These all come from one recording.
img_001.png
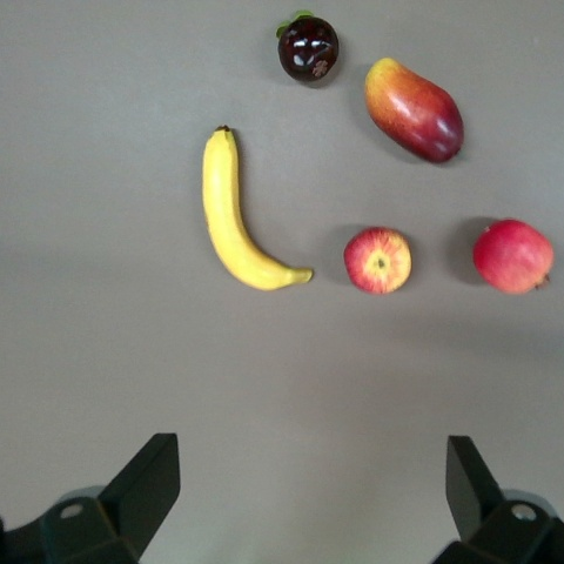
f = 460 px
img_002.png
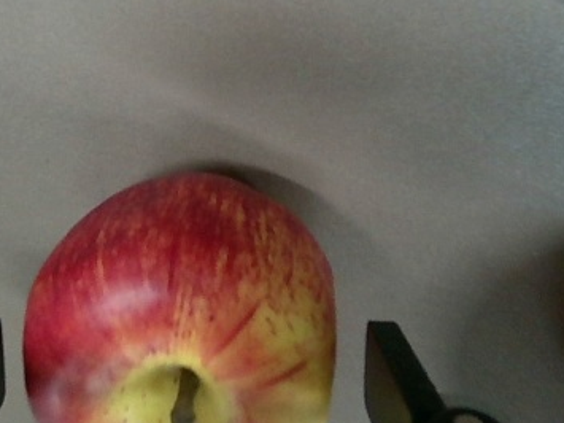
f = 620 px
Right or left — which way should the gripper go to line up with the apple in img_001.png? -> right
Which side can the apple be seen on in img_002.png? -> left
